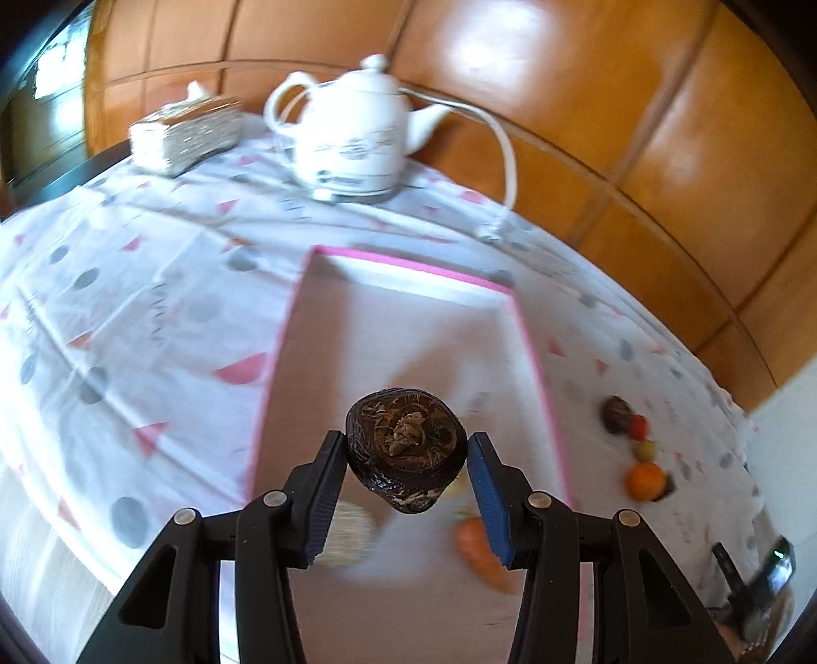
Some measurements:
[request] How much is the width of the large dark wrinkled fruit at x=407, y=446, in inches? Answer in JSON.
[reply] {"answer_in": 1.8}
[request] Pick the nearer of the large dark wrinkled fruit at x=407, y=446 and the tissue box. Answer in JSON.
[reply] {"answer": "large dark wrinkled fruit"}
[request] Say the depth of the white kettle. [inches] Answer in JSON.
[reply] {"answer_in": 11.2}
